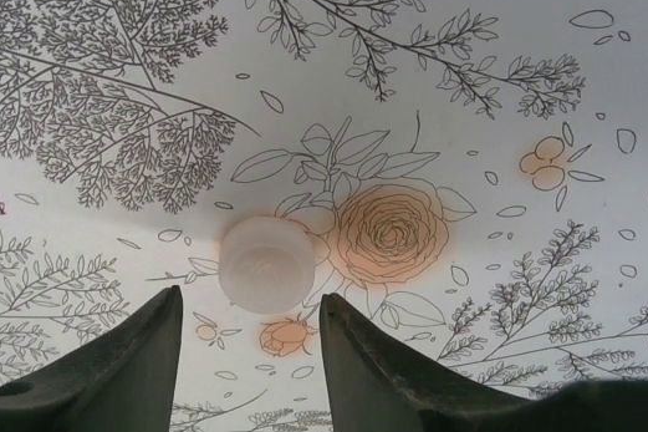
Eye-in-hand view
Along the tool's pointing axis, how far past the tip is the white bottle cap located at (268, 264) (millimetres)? 15 mm
